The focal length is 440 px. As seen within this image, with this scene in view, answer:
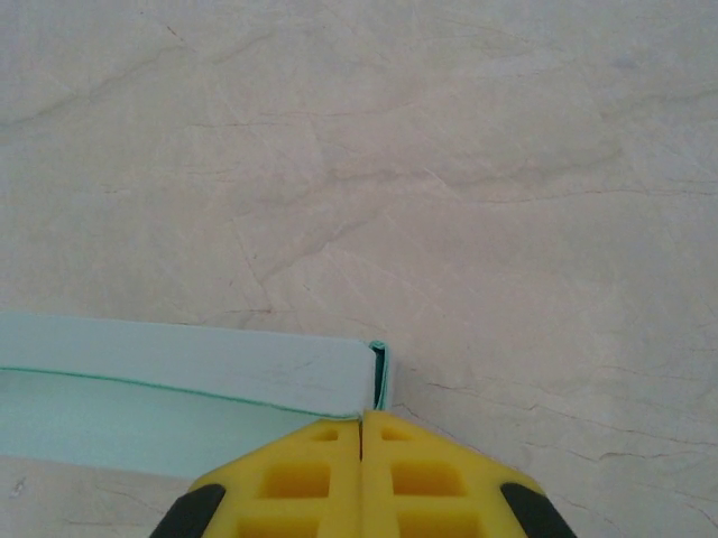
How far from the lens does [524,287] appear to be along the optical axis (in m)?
0.219

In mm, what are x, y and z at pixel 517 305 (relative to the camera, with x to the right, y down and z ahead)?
(81, 17, 217)

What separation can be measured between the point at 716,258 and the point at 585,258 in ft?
0.196

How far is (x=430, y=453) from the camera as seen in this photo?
0.236 feet

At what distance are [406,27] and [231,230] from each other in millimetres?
161

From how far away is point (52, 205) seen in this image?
0.267m

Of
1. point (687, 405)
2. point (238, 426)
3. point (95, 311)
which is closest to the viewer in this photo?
point (238, 426)

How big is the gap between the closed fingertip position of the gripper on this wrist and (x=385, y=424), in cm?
1.2

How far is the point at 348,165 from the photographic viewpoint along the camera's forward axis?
24.7 centimetres

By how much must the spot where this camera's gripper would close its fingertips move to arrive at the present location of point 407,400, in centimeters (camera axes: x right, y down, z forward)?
(2.5, 2.8, 12.0)

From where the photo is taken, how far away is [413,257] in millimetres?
230

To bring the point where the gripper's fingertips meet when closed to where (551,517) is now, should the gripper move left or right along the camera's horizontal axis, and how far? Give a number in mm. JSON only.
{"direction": "right", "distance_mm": 24}

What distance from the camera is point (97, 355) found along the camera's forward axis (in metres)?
0.113

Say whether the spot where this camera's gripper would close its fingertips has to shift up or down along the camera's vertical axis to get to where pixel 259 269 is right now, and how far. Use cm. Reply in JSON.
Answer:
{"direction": "up", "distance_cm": 3.6}

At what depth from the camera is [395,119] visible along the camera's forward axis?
0.250 metres

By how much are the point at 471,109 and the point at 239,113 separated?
0.136m

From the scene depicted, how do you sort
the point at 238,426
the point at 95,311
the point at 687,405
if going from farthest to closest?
the point at 95,311
the point at 687,405
the point at 238,426

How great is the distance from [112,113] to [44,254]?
9.7 centimetres

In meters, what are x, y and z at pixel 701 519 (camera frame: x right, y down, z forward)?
(0.148, 0.106, 0.186)

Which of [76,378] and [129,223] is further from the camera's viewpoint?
[129,223]

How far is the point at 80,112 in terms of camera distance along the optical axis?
0.923 feet

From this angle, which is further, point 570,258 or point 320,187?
point 320,187

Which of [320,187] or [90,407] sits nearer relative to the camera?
[90,407]

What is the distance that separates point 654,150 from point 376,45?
6.48 inches

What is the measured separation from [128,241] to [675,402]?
292 millimetres

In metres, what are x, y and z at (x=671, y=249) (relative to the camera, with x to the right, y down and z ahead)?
(0.155, -0.010, 0.214)

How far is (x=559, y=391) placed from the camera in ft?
0.673
